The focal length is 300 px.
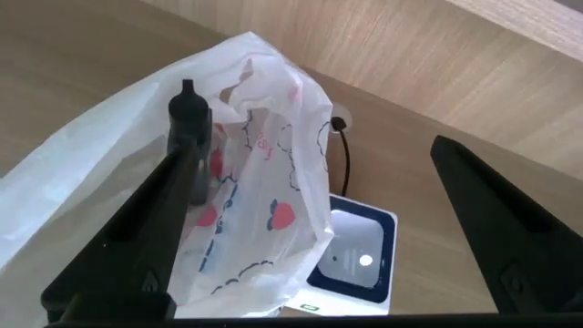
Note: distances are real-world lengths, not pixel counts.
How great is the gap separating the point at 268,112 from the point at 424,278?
0.27 metres

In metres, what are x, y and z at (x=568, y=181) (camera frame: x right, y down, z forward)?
(0.487, 0.031, 0.509)

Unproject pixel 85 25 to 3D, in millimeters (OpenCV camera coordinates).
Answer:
(-286, -193, 404)

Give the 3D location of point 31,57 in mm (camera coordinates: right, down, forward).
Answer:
(-321, -132, 359)

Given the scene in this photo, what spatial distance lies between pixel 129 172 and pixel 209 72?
0.14m

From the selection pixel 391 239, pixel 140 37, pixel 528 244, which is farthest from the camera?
pixel 140 37

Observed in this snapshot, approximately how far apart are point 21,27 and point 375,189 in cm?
51.1

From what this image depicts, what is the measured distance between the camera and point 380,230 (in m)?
0.30

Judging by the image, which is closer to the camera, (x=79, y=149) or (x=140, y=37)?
(x=79, y=149)

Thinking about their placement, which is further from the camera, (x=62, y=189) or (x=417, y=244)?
(x=417, y=244)

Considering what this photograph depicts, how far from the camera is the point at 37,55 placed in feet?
1.19

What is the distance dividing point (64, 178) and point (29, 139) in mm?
167

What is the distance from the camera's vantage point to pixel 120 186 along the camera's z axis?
0.29m

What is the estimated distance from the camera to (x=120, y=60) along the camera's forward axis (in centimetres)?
39.3

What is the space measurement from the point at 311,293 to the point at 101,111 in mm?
228

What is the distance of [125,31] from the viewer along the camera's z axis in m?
0.42

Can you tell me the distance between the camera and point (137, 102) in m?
0.23

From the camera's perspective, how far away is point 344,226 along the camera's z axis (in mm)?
294

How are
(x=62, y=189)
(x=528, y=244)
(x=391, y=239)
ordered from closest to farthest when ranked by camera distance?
1. (x=528, y=244)
2. (x=62, y=189)
3. (x=391, y=239)

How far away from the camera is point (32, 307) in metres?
0.22

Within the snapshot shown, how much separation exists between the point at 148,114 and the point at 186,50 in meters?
0.23

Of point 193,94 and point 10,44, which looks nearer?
point 193,94

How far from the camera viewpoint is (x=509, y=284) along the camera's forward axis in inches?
3.06
